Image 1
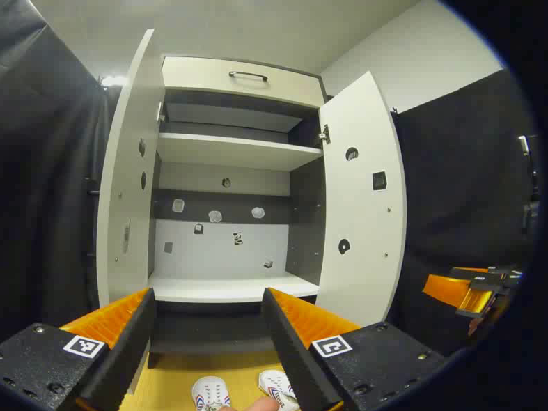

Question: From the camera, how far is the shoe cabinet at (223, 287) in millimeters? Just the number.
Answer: 576

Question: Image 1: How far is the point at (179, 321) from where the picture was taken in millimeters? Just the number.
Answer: 609

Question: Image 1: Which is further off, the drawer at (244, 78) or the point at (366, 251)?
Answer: drawer at (244, 78)

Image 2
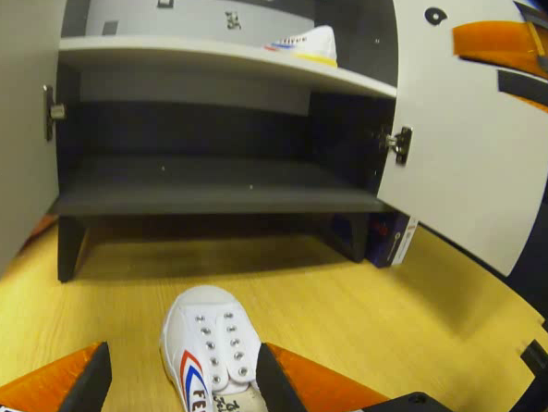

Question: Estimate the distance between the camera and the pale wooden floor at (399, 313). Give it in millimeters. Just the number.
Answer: 377

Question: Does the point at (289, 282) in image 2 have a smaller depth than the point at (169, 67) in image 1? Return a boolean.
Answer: true

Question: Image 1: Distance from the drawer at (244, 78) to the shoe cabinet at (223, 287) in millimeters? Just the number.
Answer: 695

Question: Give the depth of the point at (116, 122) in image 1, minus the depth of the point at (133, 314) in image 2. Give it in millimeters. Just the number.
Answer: -80

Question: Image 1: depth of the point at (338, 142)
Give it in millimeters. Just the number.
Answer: 551

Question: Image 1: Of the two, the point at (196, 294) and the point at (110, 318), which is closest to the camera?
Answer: point at (110, 318)

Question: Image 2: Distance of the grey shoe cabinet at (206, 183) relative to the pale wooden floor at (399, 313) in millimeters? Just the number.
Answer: 345

